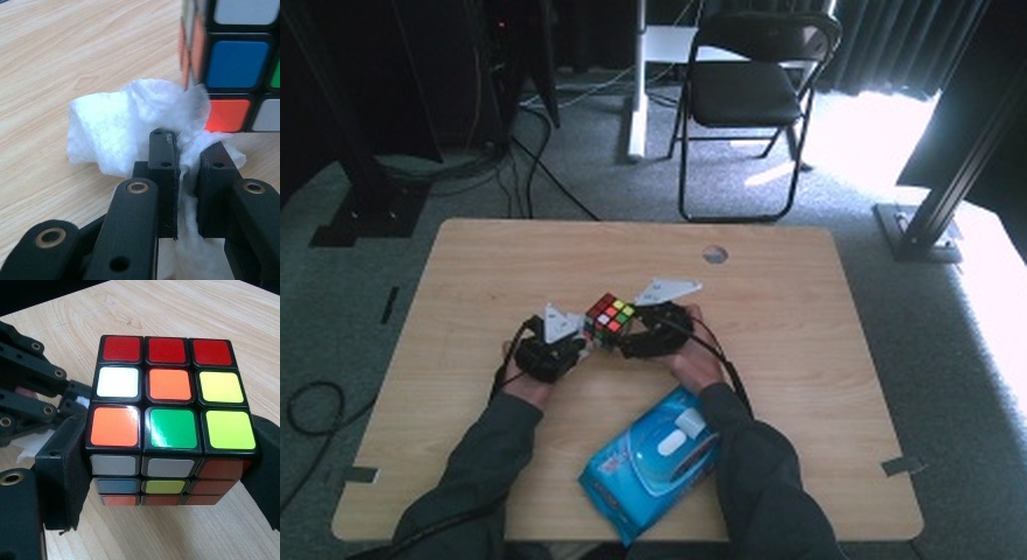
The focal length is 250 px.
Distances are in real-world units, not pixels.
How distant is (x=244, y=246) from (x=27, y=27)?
11.27 inches

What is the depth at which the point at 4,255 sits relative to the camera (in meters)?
0.133

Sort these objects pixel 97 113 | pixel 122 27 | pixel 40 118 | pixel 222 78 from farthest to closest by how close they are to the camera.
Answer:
1. pixel 122 27
2. pixel 40 118
3. pixel 97 113
4. pixel 222 78

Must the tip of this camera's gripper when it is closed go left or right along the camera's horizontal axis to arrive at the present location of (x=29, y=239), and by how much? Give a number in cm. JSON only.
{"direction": "left", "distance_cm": 4.1}

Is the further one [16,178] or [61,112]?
[61,112]

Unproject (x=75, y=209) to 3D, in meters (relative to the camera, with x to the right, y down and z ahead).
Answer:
(-0.035, 0.038, 0.142)

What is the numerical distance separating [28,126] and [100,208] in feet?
0.281

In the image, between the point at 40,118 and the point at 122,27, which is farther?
the point at 122,27

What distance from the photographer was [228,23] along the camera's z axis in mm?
60

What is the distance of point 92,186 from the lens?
149mm

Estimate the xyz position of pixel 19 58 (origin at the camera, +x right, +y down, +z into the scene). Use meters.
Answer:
(-0.108, -0.073, 0.235)

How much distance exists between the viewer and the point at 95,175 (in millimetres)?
152

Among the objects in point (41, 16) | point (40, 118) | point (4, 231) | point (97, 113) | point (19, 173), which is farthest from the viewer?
point (41, 16)

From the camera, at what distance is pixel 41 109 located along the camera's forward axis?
7.58 inches

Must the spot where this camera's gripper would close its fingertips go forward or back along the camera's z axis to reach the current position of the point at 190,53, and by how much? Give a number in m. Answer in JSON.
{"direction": "back", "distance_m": 0.026}

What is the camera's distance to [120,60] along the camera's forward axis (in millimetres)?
213

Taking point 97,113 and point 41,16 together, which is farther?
point 41,16

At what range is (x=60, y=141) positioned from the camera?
0.172m

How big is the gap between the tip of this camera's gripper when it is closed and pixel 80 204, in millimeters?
65

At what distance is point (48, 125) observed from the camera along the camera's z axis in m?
0.182

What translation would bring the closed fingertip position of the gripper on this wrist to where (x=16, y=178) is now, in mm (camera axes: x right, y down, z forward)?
(-93, 16, 47)

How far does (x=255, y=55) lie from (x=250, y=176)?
89 millimetres

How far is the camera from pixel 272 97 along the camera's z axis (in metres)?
0.076

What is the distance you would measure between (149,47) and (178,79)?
1.94 inches

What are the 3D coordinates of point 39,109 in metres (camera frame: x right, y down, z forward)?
(-0.074, -0.023, 0.193)
